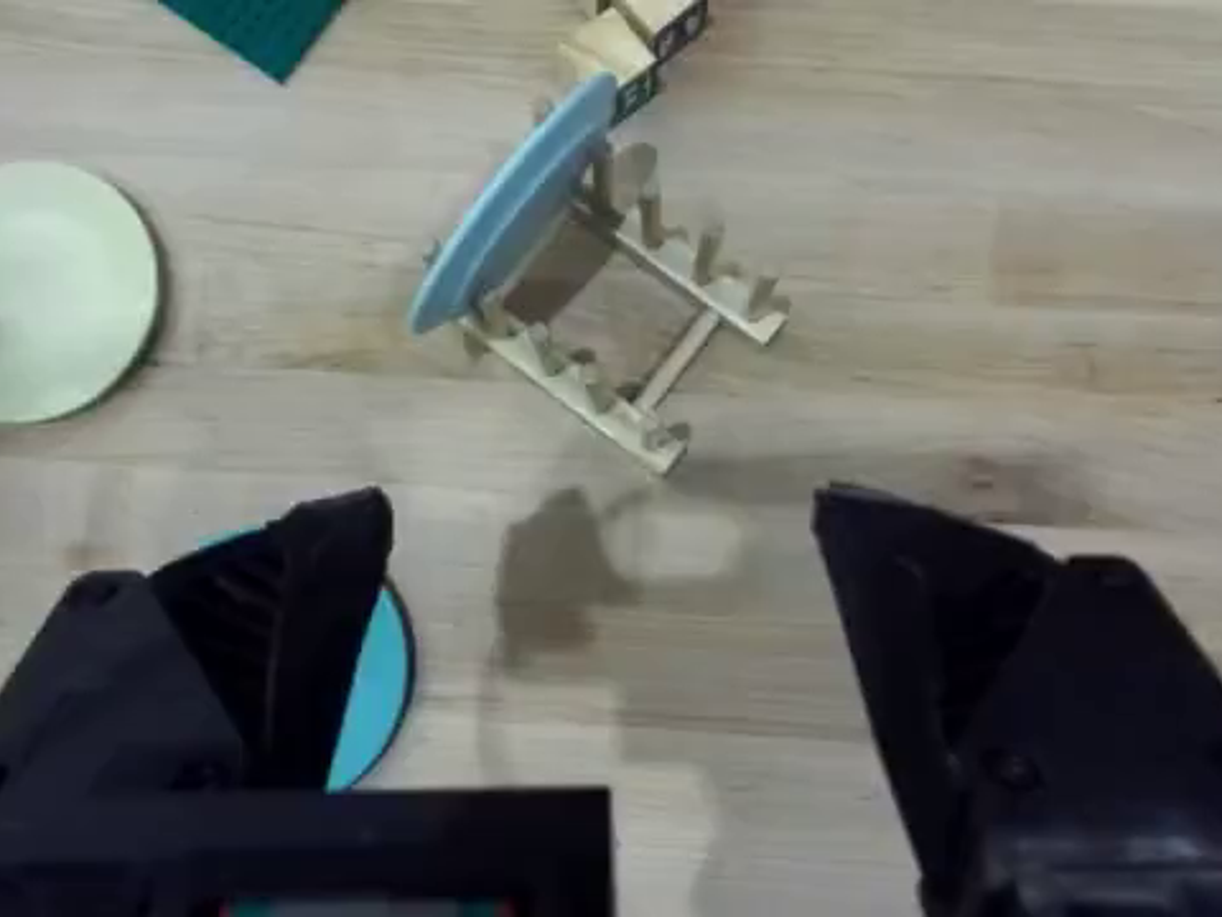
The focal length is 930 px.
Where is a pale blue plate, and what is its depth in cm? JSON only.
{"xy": [512, 197], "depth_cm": 28.5}
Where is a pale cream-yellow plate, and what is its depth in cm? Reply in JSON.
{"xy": [34, 289], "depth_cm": 40.5}
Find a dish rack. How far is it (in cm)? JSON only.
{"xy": [637, 322], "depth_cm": 39.2}
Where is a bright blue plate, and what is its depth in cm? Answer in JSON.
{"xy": [375, 686], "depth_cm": 37.2}
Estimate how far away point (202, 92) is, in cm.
41.3
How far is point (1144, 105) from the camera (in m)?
0.395
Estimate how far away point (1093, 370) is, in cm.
38.3
